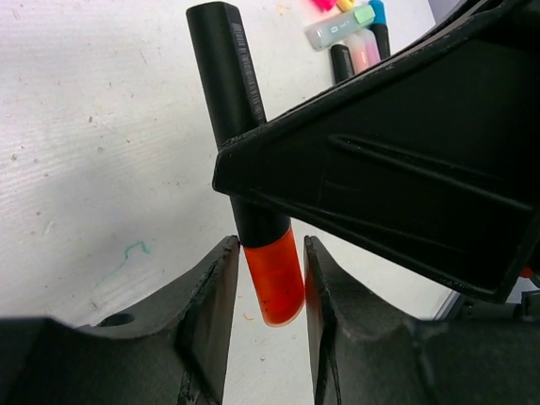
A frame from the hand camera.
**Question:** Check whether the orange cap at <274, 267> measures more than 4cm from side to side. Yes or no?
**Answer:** no

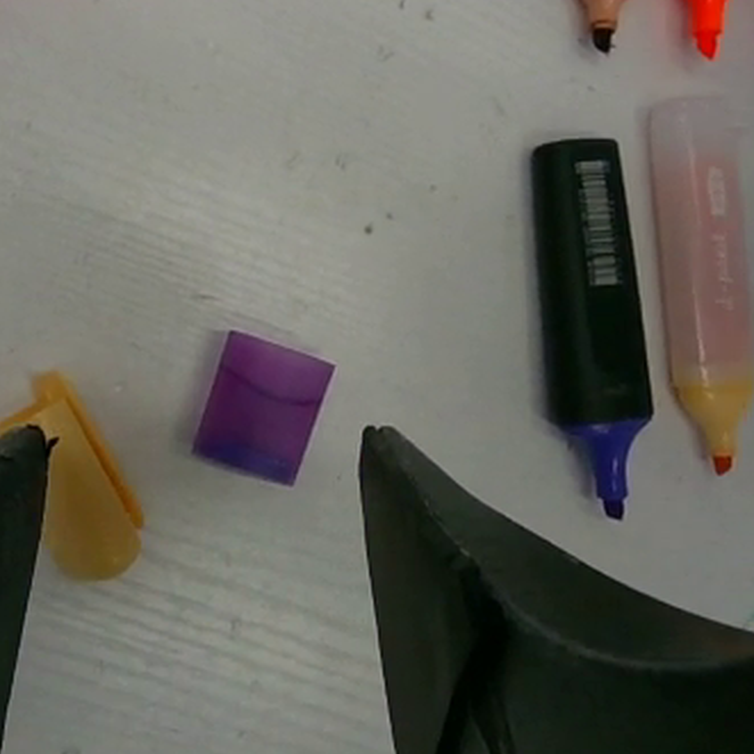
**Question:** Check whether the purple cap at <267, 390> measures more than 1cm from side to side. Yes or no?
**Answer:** yes

